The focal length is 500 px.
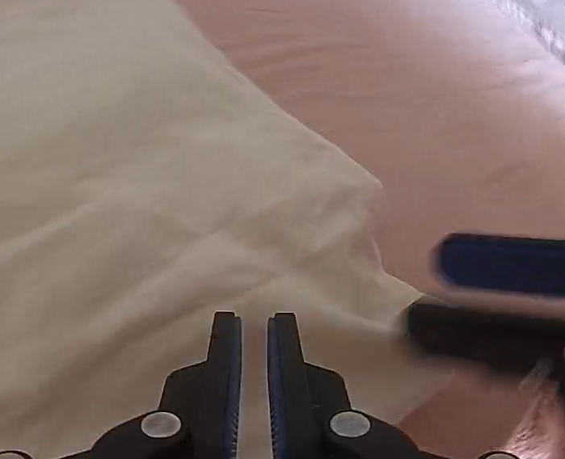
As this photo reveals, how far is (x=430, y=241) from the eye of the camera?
0.233 m

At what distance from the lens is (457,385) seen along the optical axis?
19.3 centimetres

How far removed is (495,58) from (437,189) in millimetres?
209

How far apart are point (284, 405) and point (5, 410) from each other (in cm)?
7.7

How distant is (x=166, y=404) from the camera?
8.7 centimetres

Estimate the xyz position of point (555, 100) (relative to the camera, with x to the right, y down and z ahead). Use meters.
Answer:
(0.245, -0.110, 0.386)

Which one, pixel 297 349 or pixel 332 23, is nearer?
pixel 297 349

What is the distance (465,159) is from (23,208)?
240mm

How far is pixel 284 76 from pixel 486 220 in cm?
13.8

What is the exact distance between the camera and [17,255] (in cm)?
12.9

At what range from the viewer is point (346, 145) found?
251 mm

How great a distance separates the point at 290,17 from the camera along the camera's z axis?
31.1cm

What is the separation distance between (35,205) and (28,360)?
0.049m

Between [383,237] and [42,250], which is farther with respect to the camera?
[383,237]

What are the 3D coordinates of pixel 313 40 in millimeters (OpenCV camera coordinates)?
(21, -119, 301)

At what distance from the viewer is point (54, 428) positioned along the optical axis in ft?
0.372

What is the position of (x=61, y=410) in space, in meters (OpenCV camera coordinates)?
(-0.057, 0.049, 0.117)

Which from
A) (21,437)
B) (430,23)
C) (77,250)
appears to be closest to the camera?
(21,437)

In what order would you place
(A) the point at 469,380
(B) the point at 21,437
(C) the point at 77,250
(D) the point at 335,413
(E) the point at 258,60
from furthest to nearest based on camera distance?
(E) the point at 258,60, (A) the point at 469,380, (C) the point at 77,250, (B) the point at 21,437, (D) the point at 335,413

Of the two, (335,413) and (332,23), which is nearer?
(335,413)

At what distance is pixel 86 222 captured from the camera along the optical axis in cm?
14.2

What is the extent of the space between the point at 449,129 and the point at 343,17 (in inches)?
4.59

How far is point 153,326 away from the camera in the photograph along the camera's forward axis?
0.132 metres
